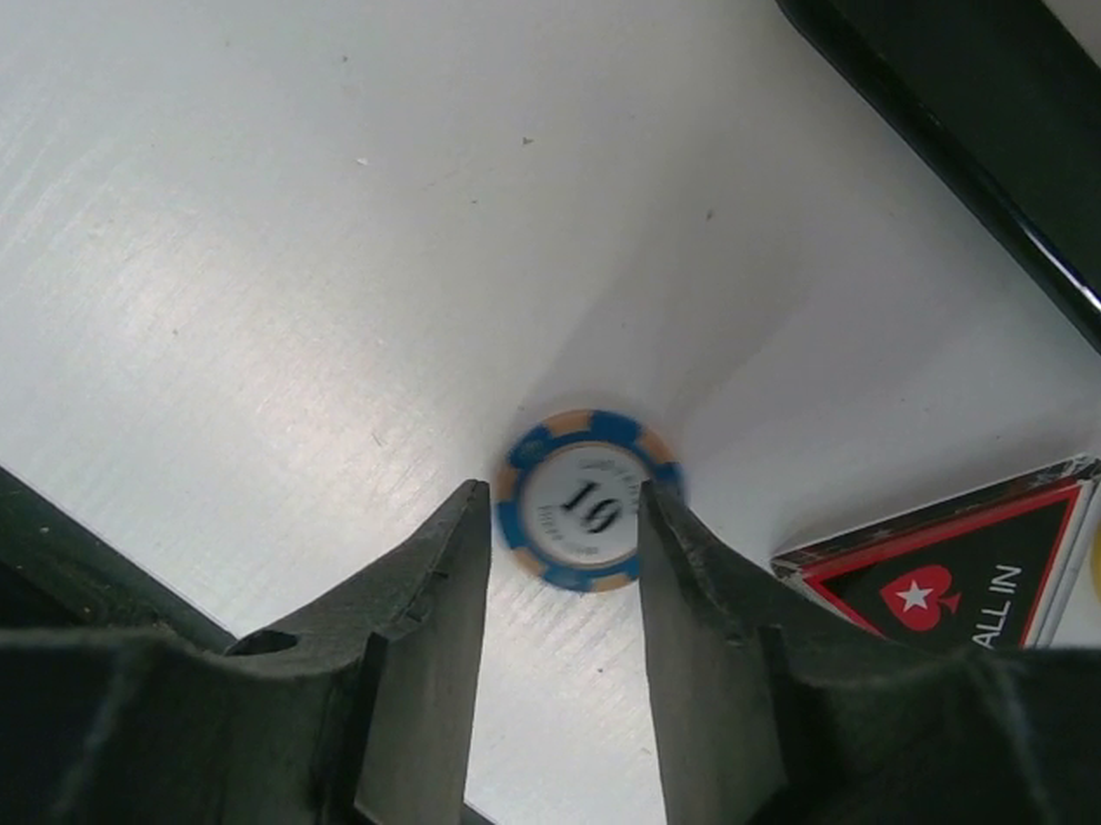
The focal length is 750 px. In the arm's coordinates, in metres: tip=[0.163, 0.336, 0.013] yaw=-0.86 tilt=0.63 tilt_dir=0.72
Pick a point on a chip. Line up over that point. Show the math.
Chip: at (584, 459)
Spot straight below the gripper: (565, 480)
Gap right in the picture ≈ 0.004 m
Gap up in the picture ≈ 0.005 m
Picture right, in the arm's axes = (cos(yaw), sin(yaw)) = (cos(-0.86), sin(-0.86)) = (0.652, -0.758)
Picture up, in the arm's axes = (-sin(yaw), cos(yaw)) = (0.758, 0.652)
Move = gap right * picture right + gap up * picture up = 0.004 * (0.652, -0.758) + 0.005 * (0.758, 0.652) = (0.006, 0.000) m
Target = tip + move = (0.163, 0.336) + (0.006, 0.000) = (0.169, 0.336) m
Distance to move = sqrt(0.006^2 + 0.000^2) = 0.006 m
Lined up before moving (within 0.02 m)? 0.006 < 0.02, so yes
